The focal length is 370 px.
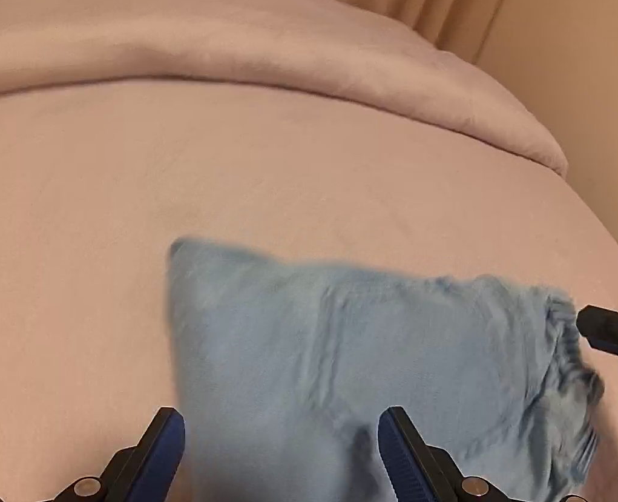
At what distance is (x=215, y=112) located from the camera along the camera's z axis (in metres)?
0.383

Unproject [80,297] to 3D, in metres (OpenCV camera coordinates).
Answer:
(-0.127, 0.021, 0.180)

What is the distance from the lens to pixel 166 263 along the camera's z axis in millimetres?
214

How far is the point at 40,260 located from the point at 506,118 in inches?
28.54

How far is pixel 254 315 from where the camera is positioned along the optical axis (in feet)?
0.580

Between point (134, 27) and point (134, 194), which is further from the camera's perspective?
point (134, 27)

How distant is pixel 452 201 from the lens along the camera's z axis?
387 millimetres

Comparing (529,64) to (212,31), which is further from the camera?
(529,64)

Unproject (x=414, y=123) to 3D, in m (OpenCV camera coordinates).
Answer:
(0.163, -0.200, 0.540)

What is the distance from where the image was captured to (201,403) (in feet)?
0.476

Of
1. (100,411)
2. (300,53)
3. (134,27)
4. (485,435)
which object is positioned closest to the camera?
(100,411)

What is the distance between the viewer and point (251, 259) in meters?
0.201

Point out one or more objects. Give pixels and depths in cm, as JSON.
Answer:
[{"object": "bed", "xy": [45, 264], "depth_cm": 18.8}, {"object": "rolled duvet", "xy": [226, 64], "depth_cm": 43.2}]

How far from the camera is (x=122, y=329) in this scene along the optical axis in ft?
0.568

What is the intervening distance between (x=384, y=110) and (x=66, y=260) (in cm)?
48.5

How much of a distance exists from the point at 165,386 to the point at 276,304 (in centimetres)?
6.7

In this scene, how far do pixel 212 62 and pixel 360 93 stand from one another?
0.688 ft

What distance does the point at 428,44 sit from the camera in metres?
0.916
